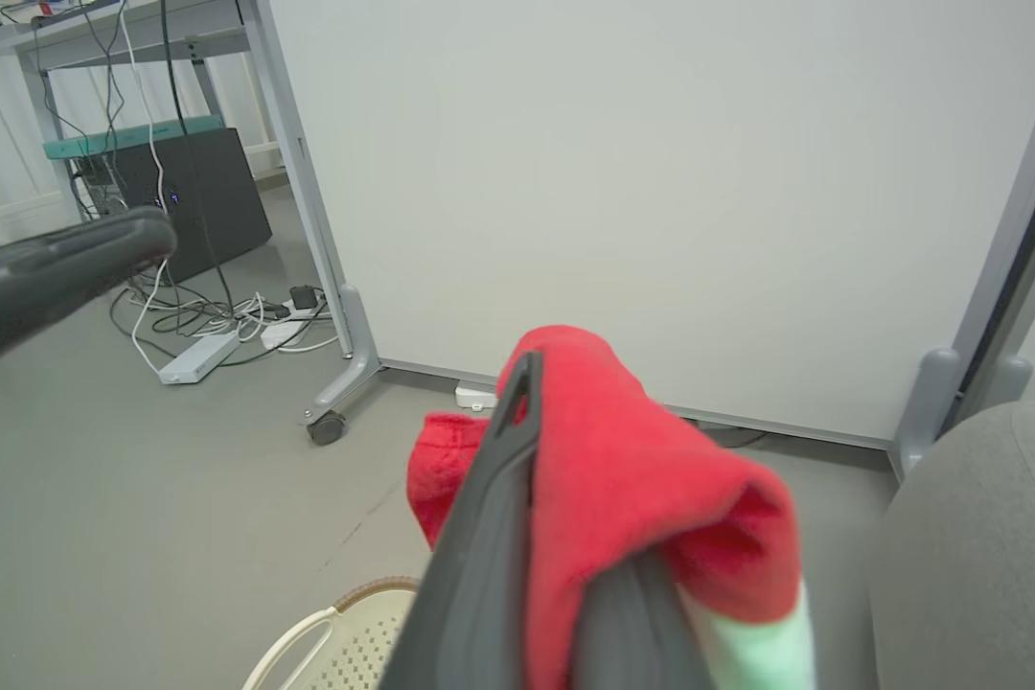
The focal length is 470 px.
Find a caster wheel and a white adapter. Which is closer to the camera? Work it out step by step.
Caster wheel: at (324, 429), depth ≈ 84.2 cm
White adapter: at (214, 348), depth ≈ 116.0 cm
Compare the depths: 84.2 < 116.0
Answer: caster wheel
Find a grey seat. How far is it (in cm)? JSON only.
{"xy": [1023, 562], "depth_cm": 25.9}
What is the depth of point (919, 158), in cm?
48.9
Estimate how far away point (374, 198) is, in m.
0.764
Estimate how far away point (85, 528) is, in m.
0.716
